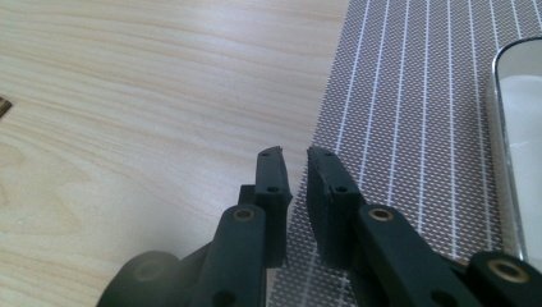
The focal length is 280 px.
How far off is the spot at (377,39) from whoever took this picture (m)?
0.167 metres, roughly.
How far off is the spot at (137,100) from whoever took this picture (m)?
0.155 metres, roughly.
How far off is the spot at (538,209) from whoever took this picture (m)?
0.109 metres, roughly.
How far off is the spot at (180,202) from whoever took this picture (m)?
0.123 metres, roughly.
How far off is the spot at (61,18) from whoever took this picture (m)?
0.197 metres, roughly.
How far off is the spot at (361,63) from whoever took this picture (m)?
0.158 metres, roughly.
